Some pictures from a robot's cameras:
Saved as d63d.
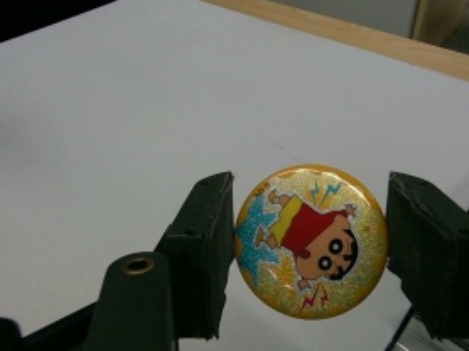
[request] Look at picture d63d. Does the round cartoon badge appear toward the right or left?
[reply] right
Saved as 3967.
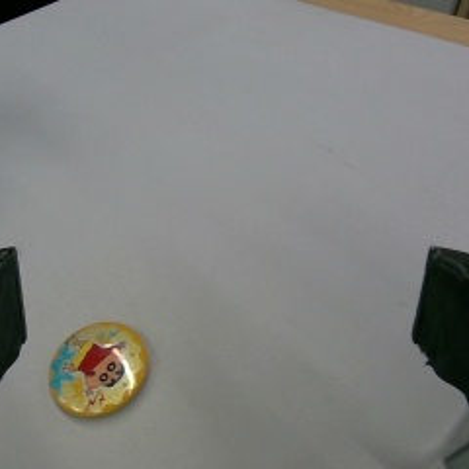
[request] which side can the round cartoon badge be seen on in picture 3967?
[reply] left
